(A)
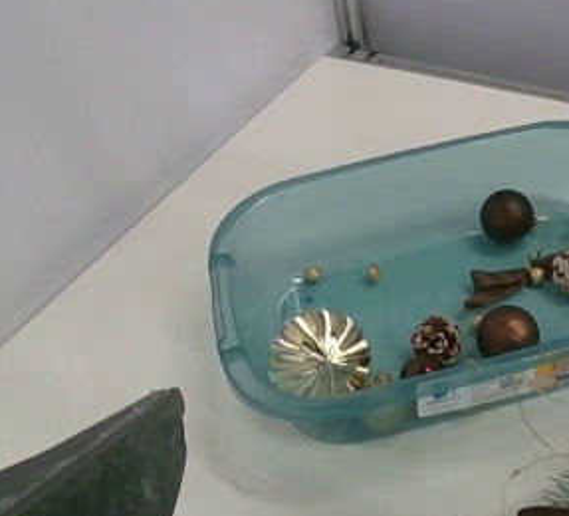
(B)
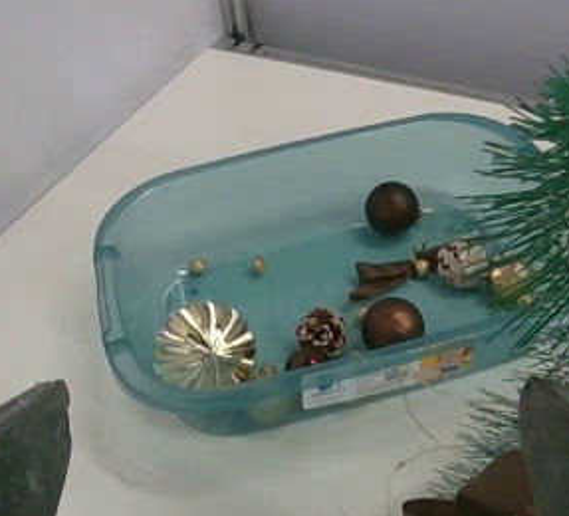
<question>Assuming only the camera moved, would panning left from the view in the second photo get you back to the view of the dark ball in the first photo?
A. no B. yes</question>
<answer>B</answer>
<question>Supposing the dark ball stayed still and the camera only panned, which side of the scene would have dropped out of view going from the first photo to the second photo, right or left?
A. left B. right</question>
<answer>A</answer>
